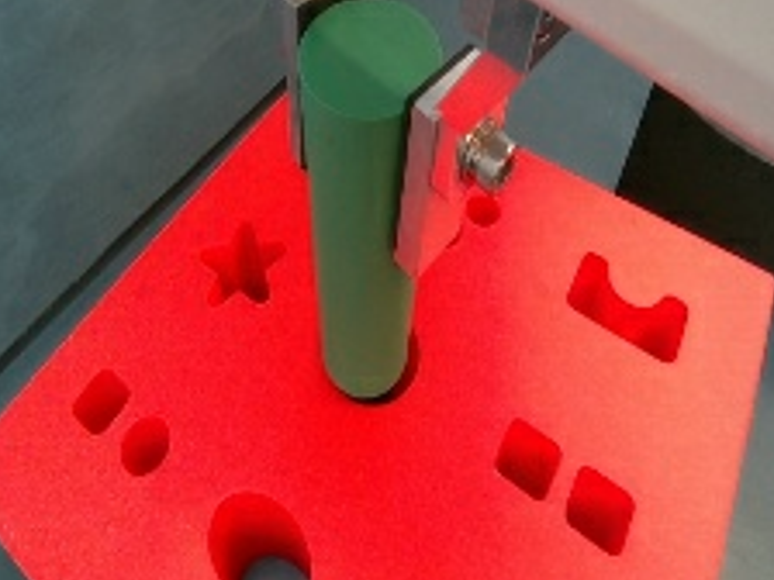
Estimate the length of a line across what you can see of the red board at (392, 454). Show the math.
Actual span ≈ 24.9 cm
Edge pixels: (33, 380), (726, 524)
Apparent span = √((726 - 33)² + (524 - 380)²) = 708 px
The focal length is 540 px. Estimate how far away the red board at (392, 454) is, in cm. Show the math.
Distance from the camera = focal length × actual span / apparent span = 540 × 24.9 / 708 = 19.0 cm
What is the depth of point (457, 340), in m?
0.209
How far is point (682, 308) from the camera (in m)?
0.212
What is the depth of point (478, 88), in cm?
10.9
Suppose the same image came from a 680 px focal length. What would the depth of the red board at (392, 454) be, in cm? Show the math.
Distance from the camera = focal length × actual span / apparent span = 680 × 24.9 / 708 = 23.9 cm
